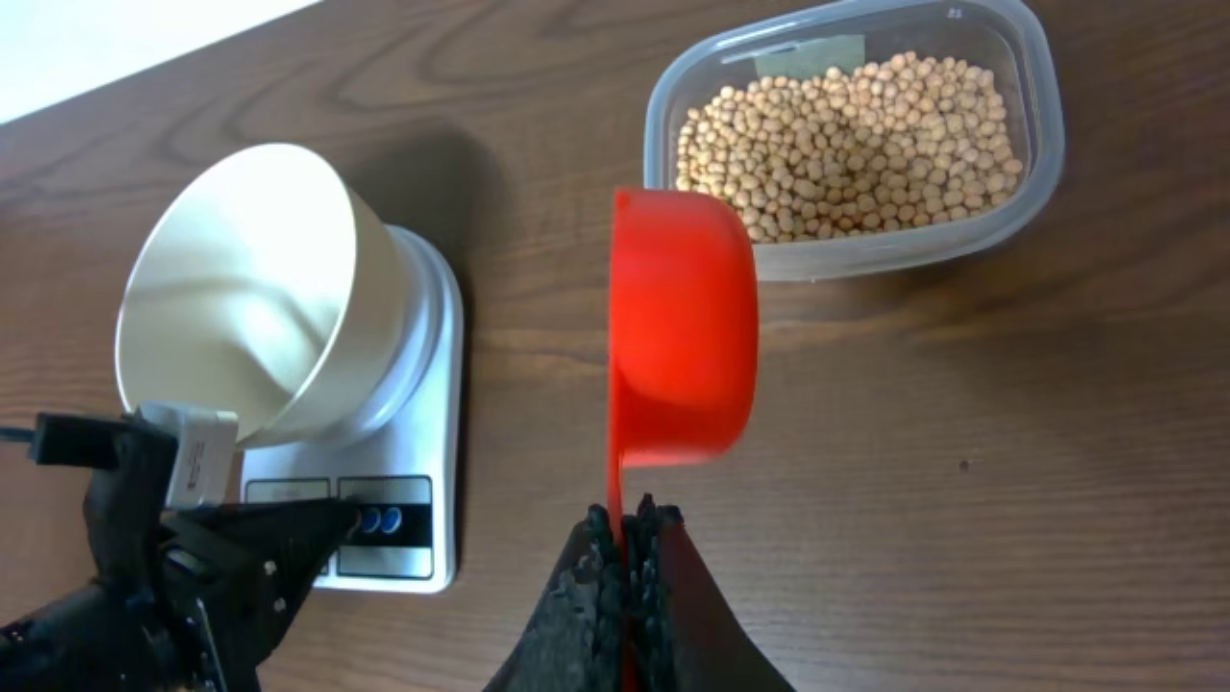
Input: The red plastic measuring scoop at (681, 385) stays where it is. Does the white scale at (381, 460) need to be moved left or right to reach it?
Output: right
Input: Based on the photo, is the red plastic measuring scoop at (681, 385) too wide to grip with fingers that open to 4 centimetres?
Output: no
Input: If the red plastic measuring scoop at (681, 385) stays put, does the white scale at (381, 460) need a nudge closer to the camera or farther from the camera to meet it?
Output: closer
